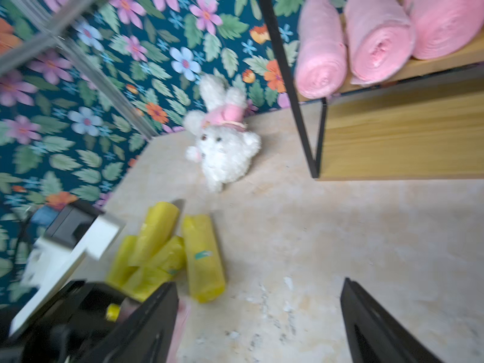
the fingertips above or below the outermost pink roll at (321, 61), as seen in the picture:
Below
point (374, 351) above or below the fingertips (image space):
Below
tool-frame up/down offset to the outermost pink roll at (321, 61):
Up: 9.3 cm
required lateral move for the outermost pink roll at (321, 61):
Right
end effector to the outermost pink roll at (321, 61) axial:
16.1 cm
